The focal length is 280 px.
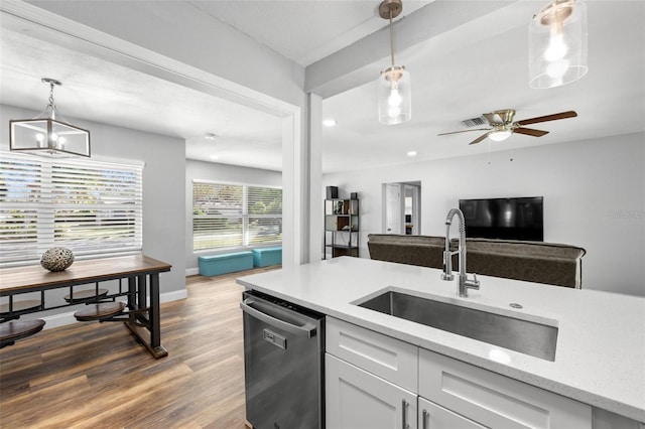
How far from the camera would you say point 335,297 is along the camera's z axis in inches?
50.1

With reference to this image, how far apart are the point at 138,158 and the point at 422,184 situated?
17.4ft

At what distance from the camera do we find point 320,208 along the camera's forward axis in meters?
2.13

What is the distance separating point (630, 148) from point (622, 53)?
10.2 feet

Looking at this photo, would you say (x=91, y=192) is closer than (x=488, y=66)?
No

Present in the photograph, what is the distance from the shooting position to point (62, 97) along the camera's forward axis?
2.61 m

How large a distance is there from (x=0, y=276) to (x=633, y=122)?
22.8 ft

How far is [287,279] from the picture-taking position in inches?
63.2

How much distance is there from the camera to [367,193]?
7.16 m

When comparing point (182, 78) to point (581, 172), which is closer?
point (182, 78)

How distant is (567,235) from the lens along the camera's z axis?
454 centimetres

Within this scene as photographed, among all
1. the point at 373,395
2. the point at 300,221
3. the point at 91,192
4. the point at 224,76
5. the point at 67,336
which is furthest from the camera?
the point at 91,192

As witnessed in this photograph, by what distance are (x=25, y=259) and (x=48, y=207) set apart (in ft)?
1.93

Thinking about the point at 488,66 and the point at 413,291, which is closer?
the point at 413,291

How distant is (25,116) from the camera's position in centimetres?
293

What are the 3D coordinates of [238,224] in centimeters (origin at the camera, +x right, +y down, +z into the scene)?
(-202, 23, 662)

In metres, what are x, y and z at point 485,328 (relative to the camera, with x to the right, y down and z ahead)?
(0.70, 0.49, 1.19)

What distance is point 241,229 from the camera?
6668 mm

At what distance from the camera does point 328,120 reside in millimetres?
3391

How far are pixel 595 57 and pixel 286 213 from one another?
259cm

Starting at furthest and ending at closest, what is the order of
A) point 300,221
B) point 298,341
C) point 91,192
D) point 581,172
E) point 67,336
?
point 581,172 → point 91,192 → point 67,336 → point 300,221 → point 298,341

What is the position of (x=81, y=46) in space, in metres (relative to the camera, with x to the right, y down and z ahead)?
(-1.05, -0.73, 1.20)

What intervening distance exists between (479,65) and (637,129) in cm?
359
